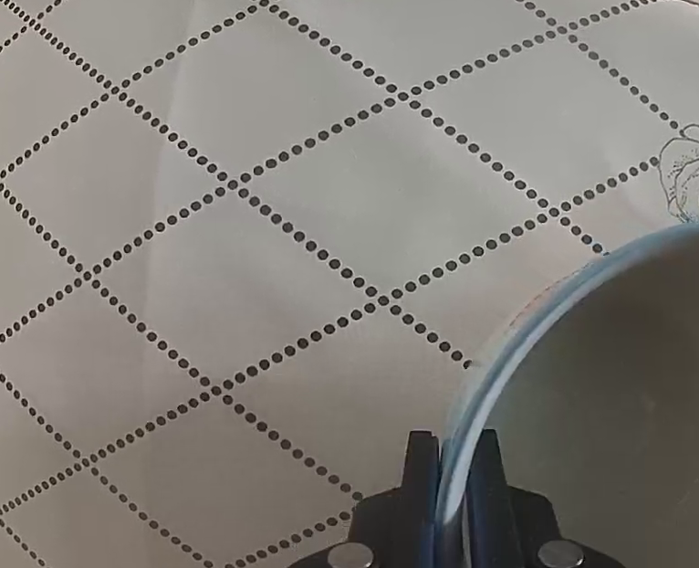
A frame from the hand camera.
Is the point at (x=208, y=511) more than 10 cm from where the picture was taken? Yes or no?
yes

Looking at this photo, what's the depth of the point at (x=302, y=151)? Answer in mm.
174 mm, roughly.

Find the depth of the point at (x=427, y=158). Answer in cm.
Somewhere near 17.1 cm.

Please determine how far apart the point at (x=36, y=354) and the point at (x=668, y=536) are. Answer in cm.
The distance is about 21.6 cm.

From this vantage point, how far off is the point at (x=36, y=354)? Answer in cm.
18.0 cm, roughly.

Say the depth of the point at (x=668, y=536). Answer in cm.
12.7 cm.

